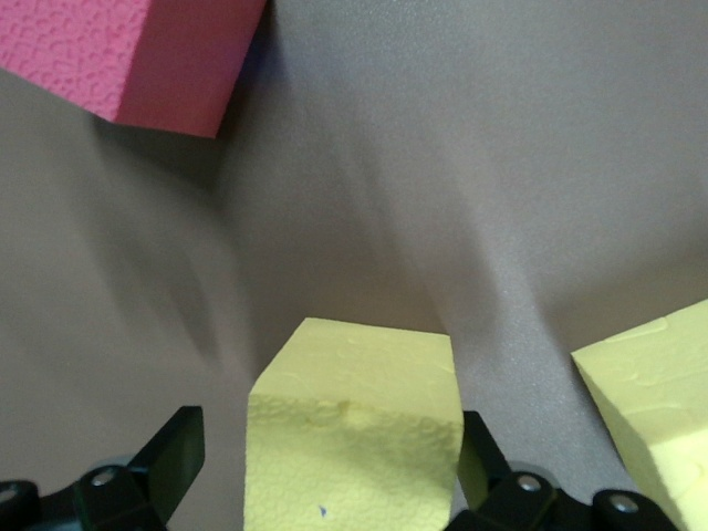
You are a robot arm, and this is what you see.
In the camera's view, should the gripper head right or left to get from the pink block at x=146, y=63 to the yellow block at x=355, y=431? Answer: right
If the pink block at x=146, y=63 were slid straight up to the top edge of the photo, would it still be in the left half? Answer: yes
